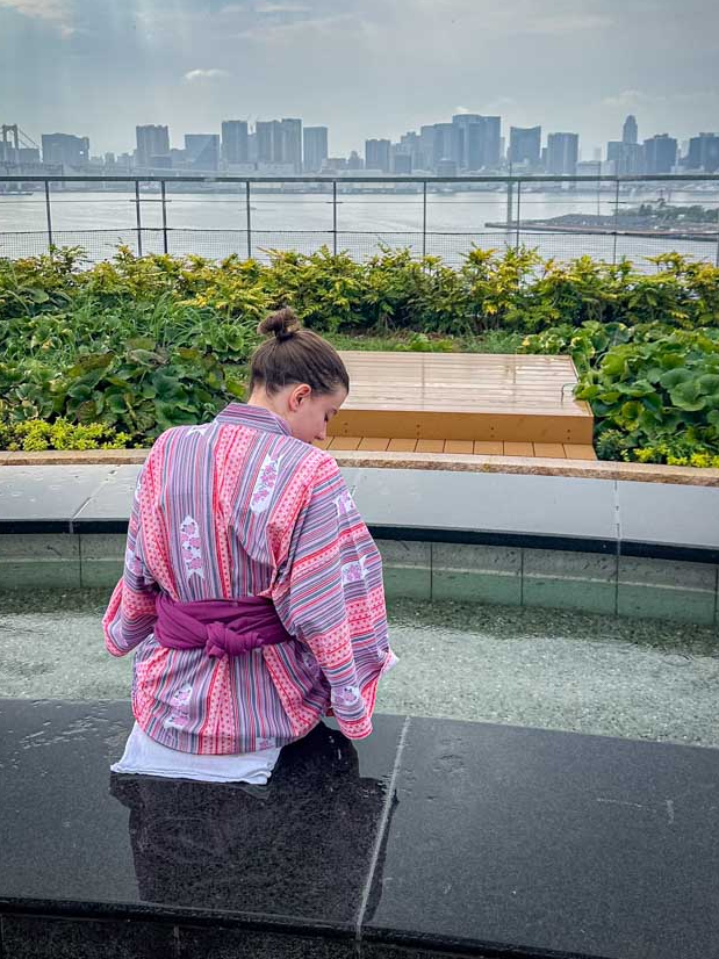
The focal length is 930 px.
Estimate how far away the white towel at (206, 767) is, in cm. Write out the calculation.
Endpoints: (124, 749), (274, 767)
Real span ≈ 31.1 cm
Span in pixels = sqrt((274 - 124)^2 + (767 - 749)^2) = 151 px
Depth = focal length * real span / span in pixels = 930 * 31.1 / 151 = 191.5 cm
